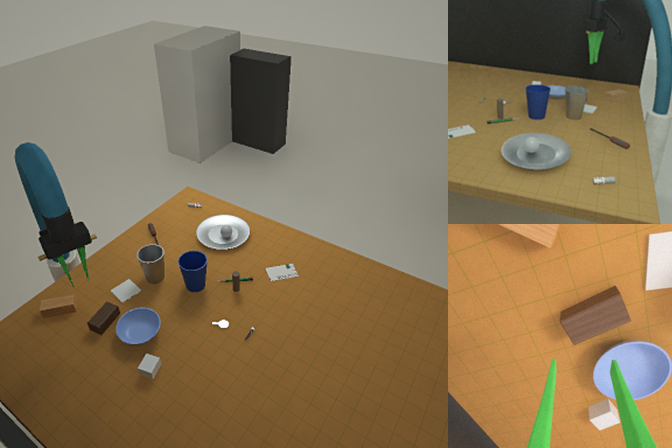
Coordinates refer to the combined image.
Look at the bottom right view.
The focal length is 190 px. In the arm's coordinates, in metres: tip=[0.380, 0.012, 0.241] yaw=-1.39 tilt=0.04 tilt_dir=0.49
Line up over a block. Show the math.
Block: pixel (594, 316)
Spot straight below the gripper: (578, 292)
Error right in the picture ≈ 0.020 m
Error up in the picture ≈ -0.017 m
Picture right, in the arm's axes = (cos(yaw), sin(yaw)) = (cos(-1.39), sin(-1.39)) = (0.180, -0.984)
Picture up, in the arm's axes = (-sin(yaw), cos(yaw)) = (0.984, 0.180)
Move = error right · picture right + error up · picture up = 0.020 · (0.180, -0.984) + (-0.017) · (0.984, 0.180) = (-0.013, -0.023) m
New position = tip + move = (0.380, 0.012) + (-0.013, -0.023) = (0.367, -0.011) m
Length of the move = √((-0.013)² + (-0.023)²) = 0.026 m
Lined up before the move (within 0.02 m)? 0.026 ≥ 0.02, so no
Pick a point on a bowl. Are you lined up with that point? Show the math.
Bowl: pixel (634, 368)
Spot straight below the gripper: (578, 292)
Error right in the picture ≈ 0.096 m
Error up in the picture ≈ -0.121 m
Picture right, in the arm's axes = (cos(yaw), sin(yaw)) = (cos(-1.39), sin(-1.39)) = (0.180, -0.984)
Picture up, in the arm's axes = (-sin(yaw), cos(yaw)) = (0.984, 0.180)
Move = error right · picture right + error up · picture up = 0.096 · (0.180, -0.984) + (-0.121) · (0.984, 0.180) = (-0.102, -0.116) m
New position = tip + move = (0.380, 0.012) + (-0.102, -0.116) = (0.278, -0.104) m
Length of the move = √((-0.102)² + (-0.116)²) = 0.154 m
Lined up (within 0.02 m)? 0.154 ≥ 0.02, so no
